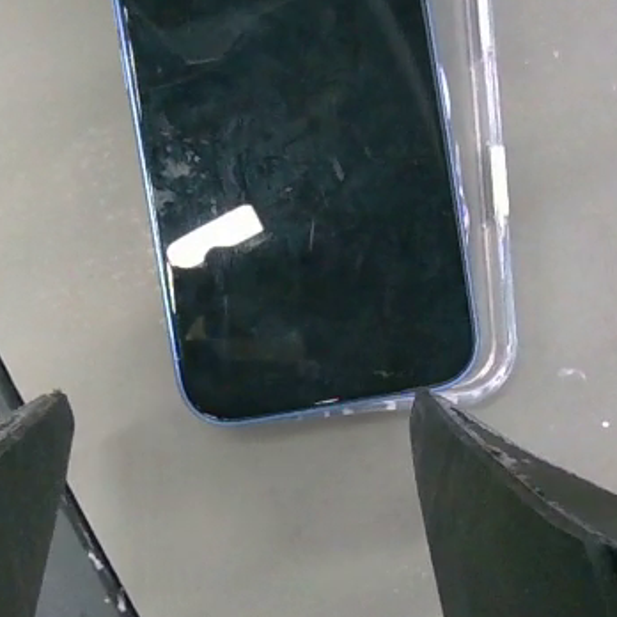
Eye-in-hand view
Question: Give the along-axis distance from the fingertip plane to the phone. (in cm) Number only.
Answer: 5.8

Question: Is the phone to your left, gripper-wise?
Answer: No

